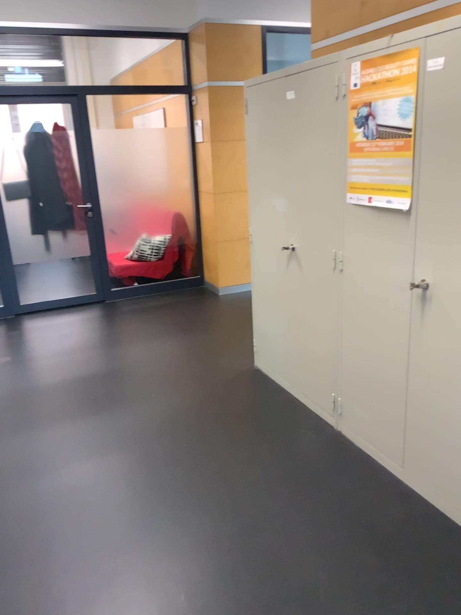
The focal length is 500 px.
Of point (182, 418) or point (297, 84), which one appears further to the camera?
point (182, 418)

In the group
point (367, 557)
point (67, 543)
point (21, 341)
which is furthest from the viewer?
point (21, 341)

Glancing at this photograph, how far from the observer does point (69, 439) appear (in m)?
2.81

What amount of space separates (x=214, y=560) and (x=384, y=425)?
1.00 metres

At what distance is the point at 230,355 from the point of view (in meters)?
3.86

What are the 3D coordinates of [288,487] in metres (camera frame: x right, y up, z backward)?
(0.27, -0.86, -2.33)

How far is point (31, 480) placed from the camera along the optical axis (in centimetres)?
247

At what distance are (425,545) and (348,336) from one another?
982 mm

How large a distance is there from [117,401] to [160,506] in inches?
43.3

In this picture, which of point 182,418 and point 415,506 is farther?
point 182,418

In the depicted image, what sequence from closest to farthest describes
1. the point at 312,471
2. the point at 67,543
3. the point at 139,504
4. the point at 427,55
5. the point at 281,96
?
the point at 427,55 → the point at 67,543 → the point at 139,504 → the point at 312,471 → the point at 281,96

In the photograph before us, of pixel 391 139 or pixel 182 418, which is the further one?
pixel 182 418

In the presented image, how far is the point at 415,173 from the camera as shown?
6.42ft

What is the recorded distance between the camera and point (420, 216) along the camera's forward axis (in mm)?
1979

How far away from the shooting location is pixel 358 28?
283 cm

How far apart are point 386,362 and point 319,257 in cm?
68

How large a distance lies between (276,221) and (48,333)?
2.55 meters

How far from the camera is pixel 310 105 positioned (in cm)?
251

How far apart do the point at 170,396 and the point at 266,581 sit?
156cm

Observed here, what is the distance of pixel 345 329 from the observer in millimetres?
2553

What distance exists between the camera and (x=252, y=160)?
3.08 m

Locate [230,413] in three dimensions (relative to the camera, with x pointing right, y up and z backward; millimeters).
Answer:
(6, -674, -3023)

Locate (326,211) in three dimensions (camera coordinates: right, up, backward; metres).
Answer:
(0.49, 0.45, -2.53)
